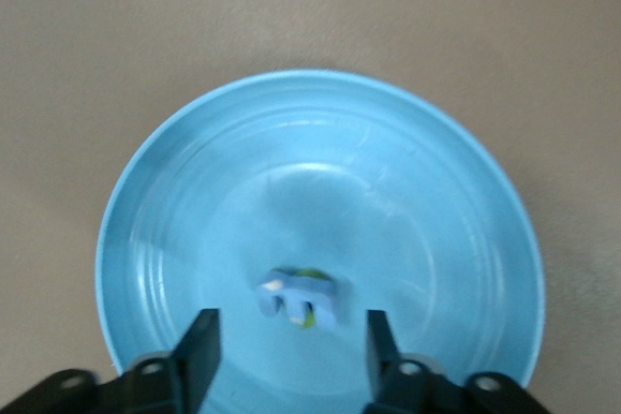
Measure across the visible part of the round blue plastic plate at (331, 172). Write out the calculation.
Actual span ~ 19.3 cm
Opposite edges: (101, 317), (515, 192)
Span in pixels = sqrt((515 - 101)**2 + (317 - 192)**2) = 432 px
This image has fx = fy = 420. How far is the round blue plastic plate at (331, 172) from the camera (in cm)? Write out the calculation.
Distance = focal length * actual span / span in pixels = 420 * 19.3 / 432 = 18.8 cm
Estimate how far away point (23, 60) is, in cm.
21.2
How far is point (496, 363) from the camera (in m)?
0.181
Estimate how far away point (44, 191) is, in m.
0.220
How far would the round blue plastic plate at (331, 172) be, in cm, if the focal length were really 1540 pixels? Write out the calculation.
Distance = focal length * actual span / span in pixels = 1540 * 19.3 / 432 = 68.8 cm
